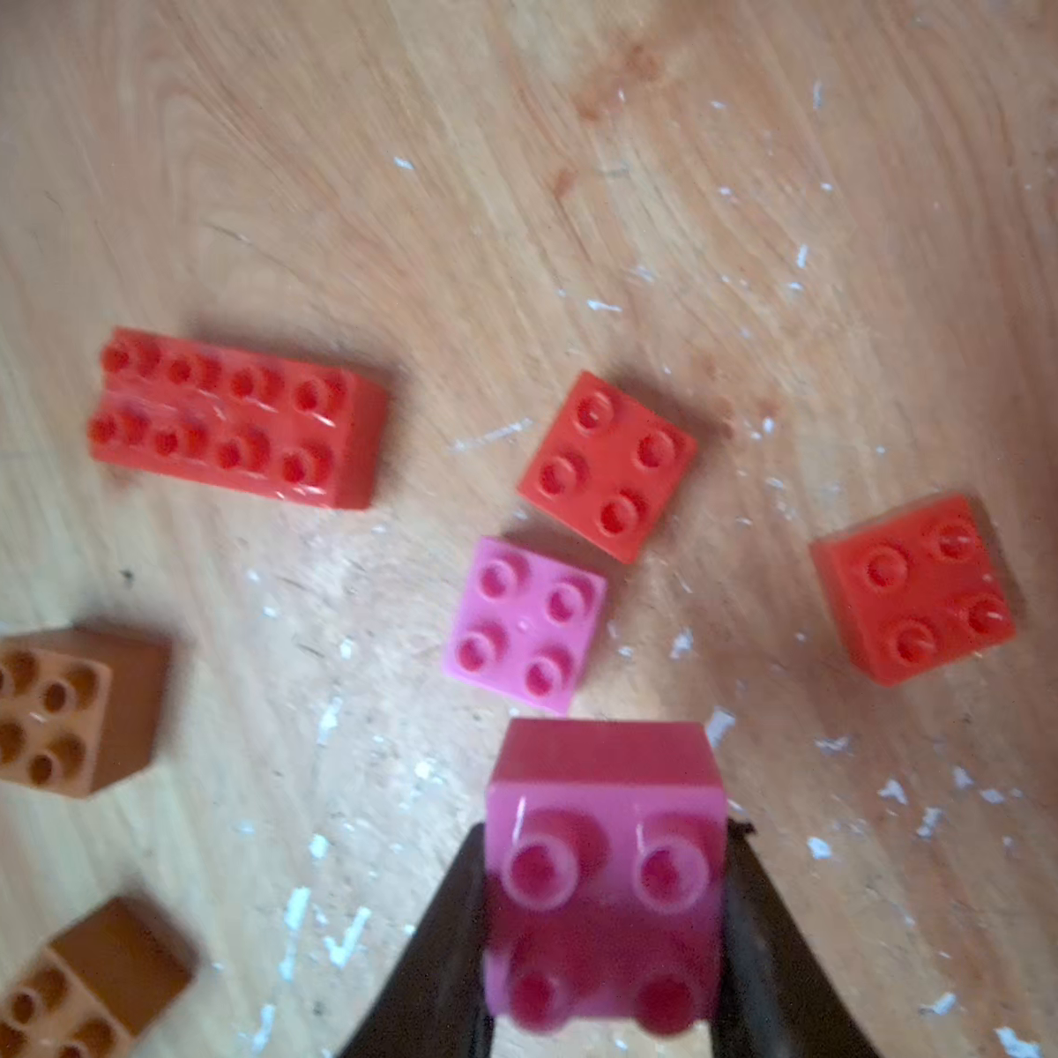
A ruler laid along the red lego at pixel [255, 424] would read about 6.7 cm.
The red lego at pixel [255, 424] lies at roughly 14.4 cm from the camera.
